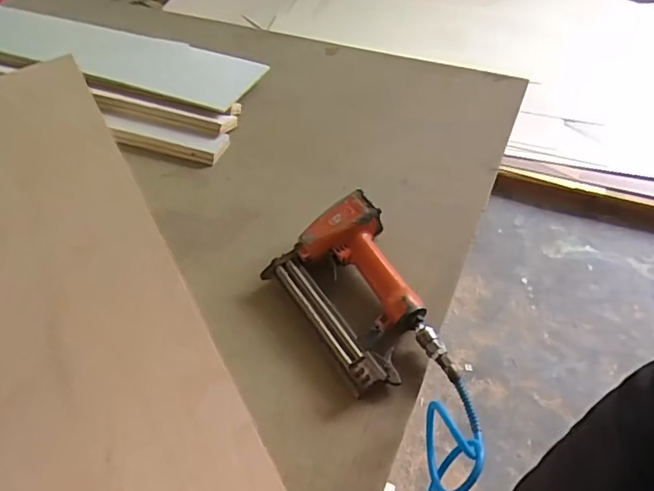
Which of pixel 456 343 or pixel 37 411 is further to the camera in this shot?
pixel 456 343

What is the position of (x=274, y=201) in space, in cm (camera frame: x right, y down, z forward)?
(-8.1, -6.8, 78.6)

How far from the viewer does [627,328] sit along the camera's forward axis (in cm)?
141.2

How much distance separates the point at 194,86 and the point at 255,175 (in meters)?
0.408

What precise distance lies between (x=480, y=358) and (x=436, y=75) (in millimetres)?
815

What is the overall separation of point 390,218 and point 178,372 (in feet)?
1.256

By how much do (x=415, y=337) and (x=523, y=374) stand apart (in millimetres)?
907

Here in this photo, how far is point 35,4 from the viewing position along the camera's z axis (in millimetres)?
1142

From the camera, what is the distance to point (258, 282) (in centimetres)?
68.1

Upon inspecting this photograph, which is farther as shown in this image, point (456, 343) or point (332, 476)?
point (456, 343)

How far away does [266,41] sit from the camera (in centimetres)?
103.5

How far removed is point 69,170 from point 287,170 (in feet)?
1.023

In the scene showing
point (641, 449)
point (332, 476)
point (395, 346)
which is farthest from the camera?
point (395, 346)

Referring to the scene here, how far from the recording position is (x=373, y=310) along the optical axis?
24.82 inches

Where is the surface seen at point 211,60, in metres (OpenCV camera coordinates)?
(-0.229, -0.369, 1.027)

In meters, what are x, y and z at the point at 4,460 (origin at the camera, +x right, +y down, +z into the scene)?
(-0.250, 0.166, 0.399)

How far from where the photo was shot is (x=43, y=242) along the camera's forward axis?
0.529 metres

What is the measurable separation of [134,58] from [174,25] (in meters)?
0.113

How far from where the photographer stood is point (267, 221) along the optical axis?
2.508ft

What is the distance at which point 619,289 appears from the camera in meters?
1.521

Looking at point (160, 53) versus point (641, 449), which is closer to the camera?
point (641, 449)

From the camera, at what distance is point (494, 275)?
160.2 centimetres

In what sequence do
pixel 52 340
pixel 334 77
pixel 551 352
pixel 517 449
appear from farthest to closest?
pixel 551 352
pixel 517 449
pixel 334 77
pixel 52 340
